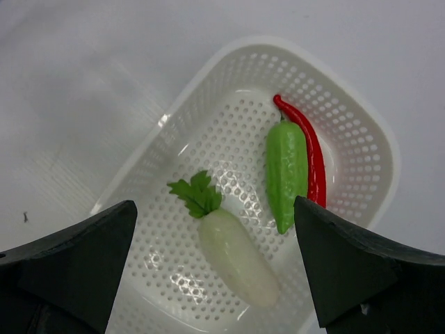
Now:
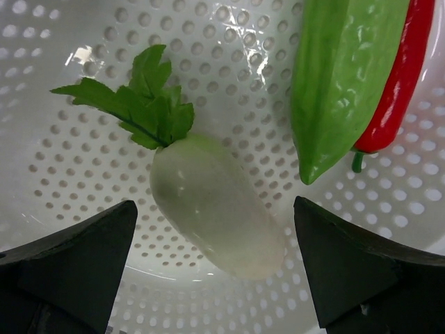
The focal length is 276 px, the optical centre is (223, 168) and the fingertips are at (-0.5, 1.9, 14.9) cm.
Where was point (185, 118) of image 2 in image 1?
[218, 197]
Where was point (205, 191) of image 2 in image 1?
[229, 235]
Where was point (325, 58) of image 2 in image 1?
[277, 171]
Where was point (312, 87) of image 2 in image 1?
[274, 183]
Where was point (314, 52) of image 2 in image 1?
[270, 171]
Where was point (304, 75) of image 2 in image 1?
[270, 179]
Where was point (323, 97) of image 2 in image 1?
[279, 186]
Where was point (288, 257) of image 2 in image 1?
[282, 295]
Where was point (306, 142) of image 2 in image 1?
[277, 209]
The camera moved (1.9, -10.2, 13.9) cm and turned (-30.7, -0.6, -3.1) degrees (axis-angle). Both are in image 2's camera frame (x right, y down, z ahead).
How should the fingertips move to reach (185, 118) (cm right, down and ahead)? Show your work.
Match in image 1: (218, 197)
Lens distortion: small
Without the rotation = (218, 197) rotated by (30.7, 0.6, 3.1) degrees = (223, 41)
Disparity in y = 41 − 118 = -77 px
Pixels from centre = 41 − 168 = -127 px
Depth = (focal length × move down − pixels from centre × move ahead) ÷ disparity = (276 × (-10.2) − (-127) × 13.9) ÷ (-77) = (-2815.2 − (-1765.3)) ÷ (-77) = -1049.9 ÷ (-77) = 13.6 cm
Right of the camera = (x − centre x) × depth ÷ focal length = (185 − 223) × 13.6 ÷ 276 = -1.9 cm
Down from the camera = (y − centre y) × depth ÷ focal length = (118 − 168) × 13.6 ÷ 276 = -2.5 cm
Offset = (right, down, depth) − fingertips = (-1.9, -2.5, 13.6) − (-0.5, 1.9, 14.9) = (-1.4, -4.4, -1.3) cm
Would the fingertips close on that exact spot? no
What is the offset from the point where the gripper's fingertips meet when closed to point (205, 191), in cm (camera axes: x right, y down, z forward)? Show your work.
Match in image 1: (229, 235)
Lens distortion: small
Without the rotation = (229, 235) rotated by (30.7, 0.6, 3.1) degrees = (233, 84)
Disparity in y = 84 − 191 = -107 px
Pixels from centre = 84 − 168 = -84 px
Depth = (focal length × move down − pixels from centre × move ahead) ÷ disparity = (276 × (-10.2) − (-84) × 13.9) ÷ (-107) = (-2815.2 − (-1167.6)) ÷ (-107) = -1647.6 ÷ (-107) = 15.4 cm
Right of the camera = (x − centre x) × depth ÷ focal length = (205 − 223) × 15.4 ÷ 276 = -1.0 cm
Down from the camera = (y − centre y) × depth ÷ focal length = (191 − 168) × 15.4 ÷ 276 = 1.3 cm
Offset = (right, down, depth) − fingertips = (-1.0, 1.3, 15.4) − (-0.5, 1.9, 14.9) = (-0.5, -0.6, 0.5) cm
Would the fingertips close on that exact spot? maybe
